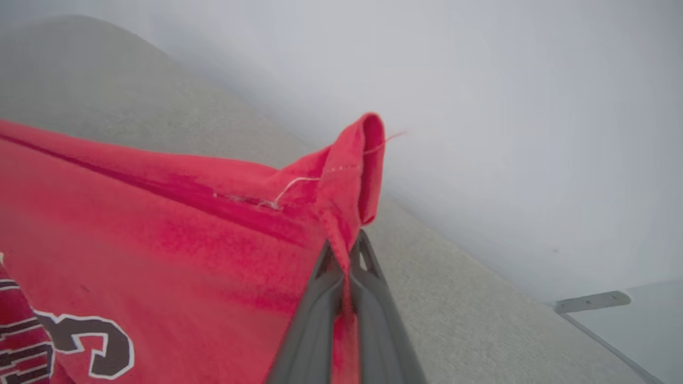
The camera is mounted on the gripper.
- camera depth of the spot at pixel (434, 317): 268 mm.
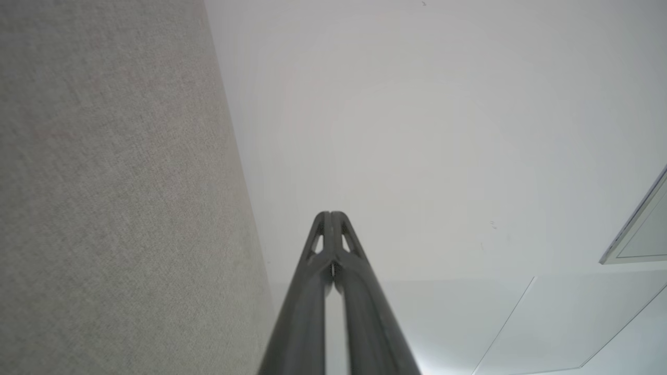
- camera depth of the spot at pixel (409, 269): 789 mm.
